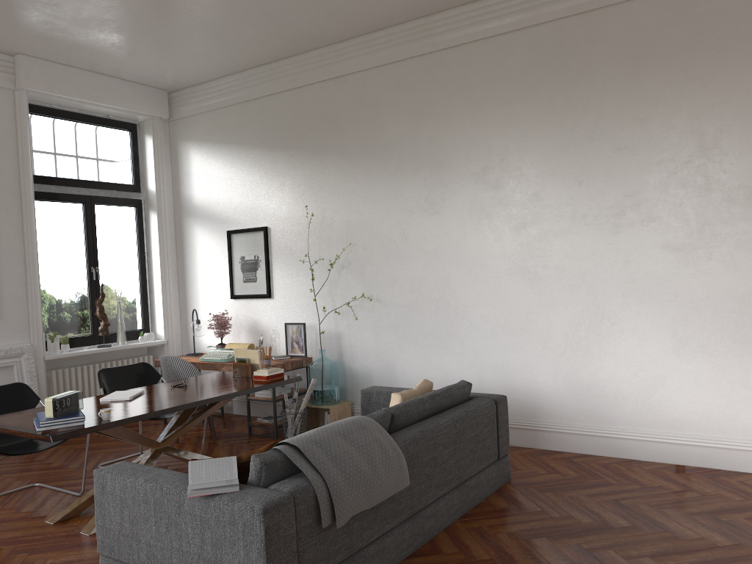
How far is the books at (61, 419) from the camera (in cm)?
412.0
